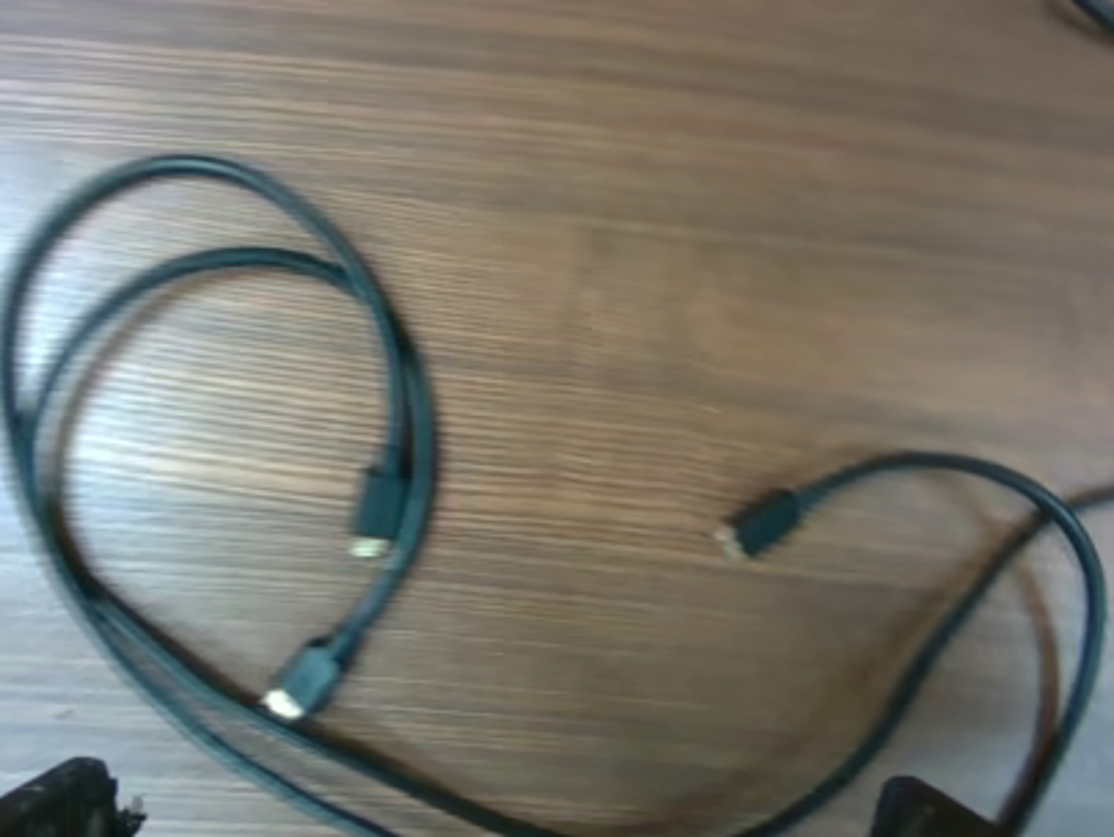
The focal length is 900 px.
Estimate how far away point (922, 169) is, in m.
0.29
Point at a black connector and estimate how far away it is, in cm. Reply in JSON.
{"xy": [763, 524], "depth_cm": 28.0}
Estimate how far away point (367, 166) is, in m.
0.28
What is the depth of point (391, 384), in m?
0.28
